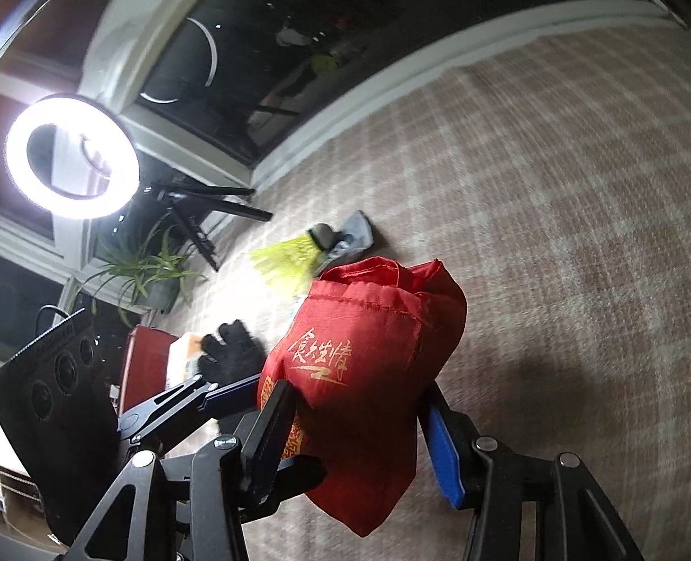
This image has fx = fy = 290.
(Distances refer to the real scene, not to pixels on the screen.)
Please determine how far apart the spot at pixel (339, 258) and the spot at pixel (110, 349) are. A rough figure will do. Answer: 1051 mm
Determine whether the spot at pixel (466, 394) or the spot at pixel (110, 349) is closer to the camera. Answer: the spot at pixel (466, 394)
Let me know the depth of the spot at pixel (497, 467). A rough figure will do. Answer: 57 mm
